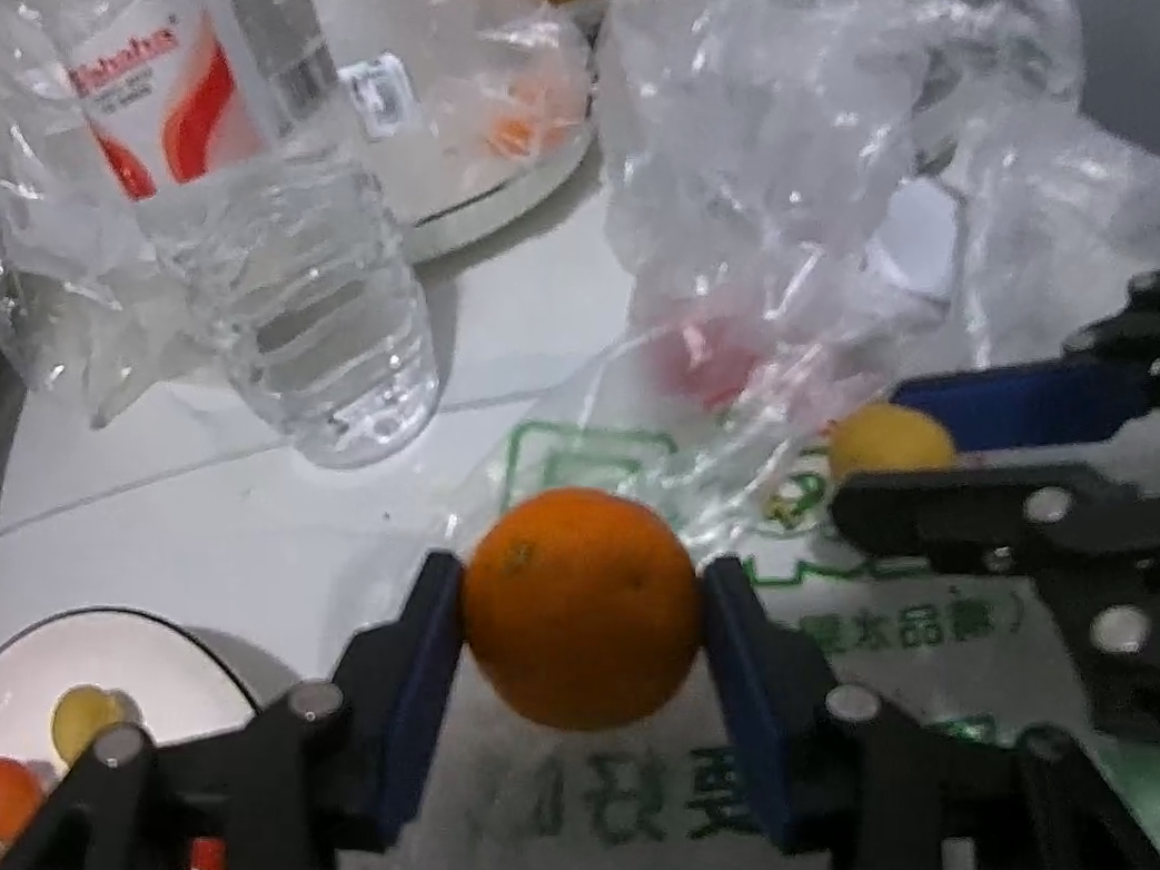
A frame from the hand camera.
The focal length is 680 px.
Would a person facing the camera need to reach to their right to get the white plate at (184, 697)?
Yes

Which way, left or right, is the correct direction to pan the camera to centre the white plate at (184, 697)?
Left

If this shot were printed on clear film and looked at from the back, would the large orange at (580, 596) appear on the left or right of the yellow fruit at (882, 435)?
Right

If the wrist rolled 180 degrees so the camera is upside down, would the yellow fruit at (882, 435) show up to the right or left of the large orange at (580, 596)?
Left

